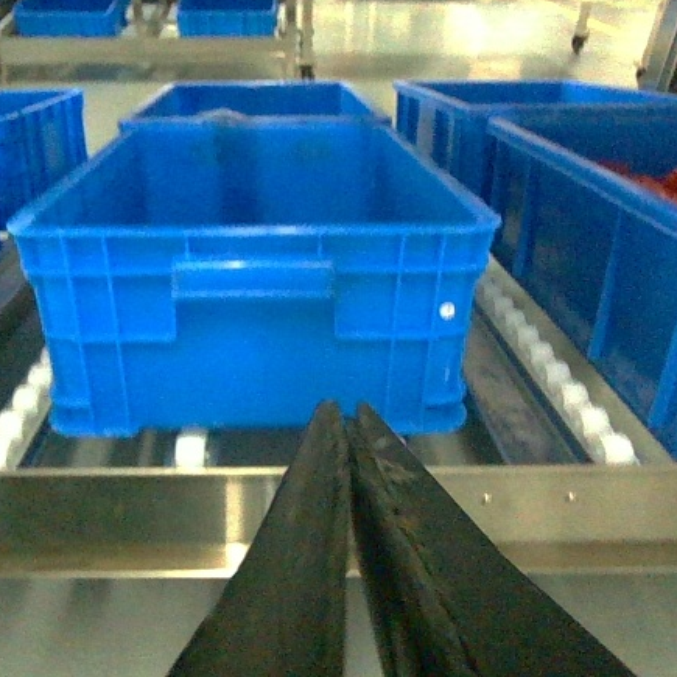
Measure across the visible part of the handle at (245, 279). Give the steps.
Actual size ≈ 9.6 cm
Endpoints: (173, 279), (332, 279)
Size in the image = 332 - 173 = 159 px
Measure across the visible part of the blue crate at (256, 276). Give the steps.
Actual size ≈ 28.8 cm
Endpoints: (30, 279), (480, 274)
Size in the image = √((480 - 30)² + (279 - 274)²) = 450 px
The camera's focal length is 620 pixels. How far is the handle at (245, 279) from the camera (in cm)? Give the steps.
Distance from the camera = focal length × actual size / size in the image = 620 × 9.6 / 159 = 37.4 cm
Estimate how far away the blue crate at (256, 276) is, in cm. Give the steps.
Distance from the camera = focal length × actual size / size in the image = 620 × 28.8 / 450 = 39.7 cm
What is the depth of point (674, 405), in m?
0.430
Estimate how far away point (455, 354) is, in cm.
42.6
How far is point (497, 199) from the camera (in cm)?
75.2
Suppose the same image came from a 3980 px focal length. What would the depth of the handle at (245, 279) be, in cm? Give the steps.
Distance from the camera = focal length × actual size / size in the image = 3980 × 9.6 / 159 = 240.3 cm
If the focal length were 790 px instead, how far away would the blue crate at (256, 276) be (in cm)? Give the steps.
Distance from the camera = focal length × actual size / size in the image = 790 × 28.8 / 450 = 50.6 cm
